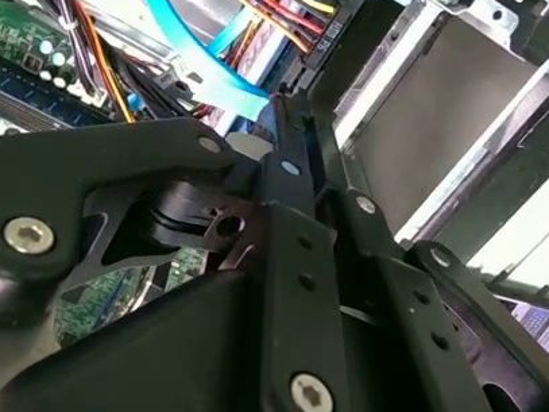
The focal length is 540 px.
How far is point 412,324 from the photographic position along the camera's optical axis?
8.7cm

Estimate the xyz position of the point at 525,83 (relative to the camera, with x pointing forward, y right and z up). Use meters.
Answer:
(0.175, 0.082, 0.040)

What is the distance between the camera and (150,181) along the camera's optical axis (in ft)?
0.315

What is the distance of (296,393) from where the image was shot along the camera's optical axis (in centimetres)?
6.5

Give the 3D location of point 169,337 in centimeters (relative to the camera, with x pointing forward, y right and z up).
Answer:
(7.2, -1.4, -1.7)

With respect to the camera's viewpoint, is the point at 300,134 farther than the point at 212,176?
Yes

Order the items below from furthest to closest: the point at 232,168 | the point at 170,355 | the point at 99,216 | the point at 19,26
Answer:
1. the point at 19,26
2. the point at 232,168
3. the point at 99,216
4. the point at 170,355

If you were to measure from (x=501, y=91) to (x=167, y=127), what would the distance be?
0.157m

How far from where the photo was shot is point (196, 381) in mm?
68

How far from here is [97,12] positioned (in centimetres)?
31.8

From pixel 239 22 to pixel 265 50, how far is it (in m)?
0.075

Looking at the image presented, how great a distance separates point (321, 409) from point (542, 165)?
0.149m

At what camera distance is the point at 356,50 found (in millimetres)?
182

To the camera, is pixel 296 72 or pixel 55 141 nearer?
pixel 55 141

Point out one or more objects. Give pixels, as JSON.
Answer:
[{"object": "light-blue ribbon cable", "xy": [197, 54]}]

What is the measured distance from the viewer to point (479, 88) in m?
0.233

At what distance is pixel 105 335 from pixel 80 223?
0.057 feet

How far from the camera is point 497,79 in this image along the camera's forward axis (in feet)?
0.724
